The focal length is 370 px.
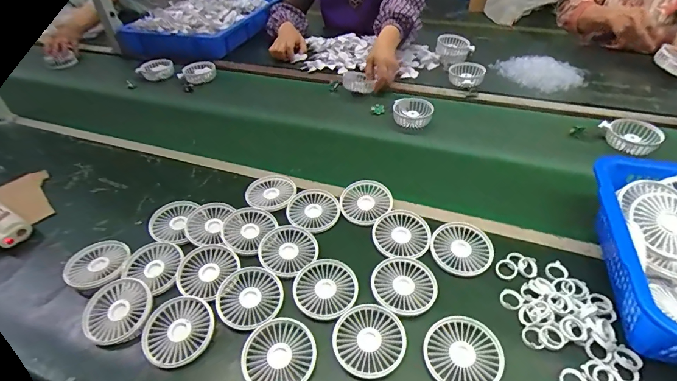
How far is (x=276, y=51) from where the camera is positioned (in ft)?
3.31

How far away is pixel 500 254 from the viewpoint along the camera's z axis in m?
0.52

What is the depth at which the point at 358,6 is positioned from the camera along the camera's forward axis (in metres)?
1.20

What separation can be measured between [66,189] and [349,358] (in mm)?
573

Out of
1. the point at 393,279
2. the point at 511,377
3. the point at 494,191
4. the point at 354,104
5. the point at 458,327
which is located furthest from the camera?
the point at 354,104

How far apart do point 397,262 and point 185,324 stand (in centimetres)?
29.3

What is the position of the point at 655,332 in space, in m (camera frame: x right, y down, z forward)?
(0.334, 0.149, 0.386)

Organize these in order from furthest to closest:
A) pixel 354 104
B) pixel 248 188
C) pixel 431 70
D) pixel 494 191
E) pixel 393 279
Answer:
pixel 431 70 > pixel 354 104 > pixel 494 191 > pixel 248 188 > pixel 393 279

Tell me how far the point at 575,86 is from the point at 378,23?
502 mm

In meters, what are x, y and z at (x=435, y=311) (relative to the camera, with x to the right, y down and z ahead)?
(0.124, 0.155, 0.468)

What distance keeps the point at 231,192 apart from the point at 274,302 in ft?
0.74

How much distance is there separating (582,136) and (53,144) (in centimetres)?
105.6

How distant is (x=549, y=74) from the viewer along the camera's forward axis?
892mm

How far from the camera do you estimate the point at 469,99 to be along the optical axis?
0.86 meters

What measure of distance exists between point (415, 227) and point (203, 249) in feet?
1.05

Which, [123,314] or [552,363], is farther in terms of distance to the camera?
[123,314]

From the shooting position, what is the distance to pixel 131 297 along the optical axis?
49.1cm

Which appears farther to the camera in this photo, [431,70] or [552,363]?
[431,70]

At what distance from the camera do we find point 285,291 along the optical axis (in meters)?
0.50

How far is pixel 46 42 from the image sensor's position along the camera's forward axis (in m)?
0.97

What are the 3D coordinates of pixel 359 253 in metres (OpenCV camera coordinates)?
(0.037, 0.111, 0.649)

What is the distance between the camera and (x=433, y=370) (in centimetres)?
41.6

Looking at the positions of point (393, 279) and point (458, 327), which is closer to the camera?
point (458, 327)
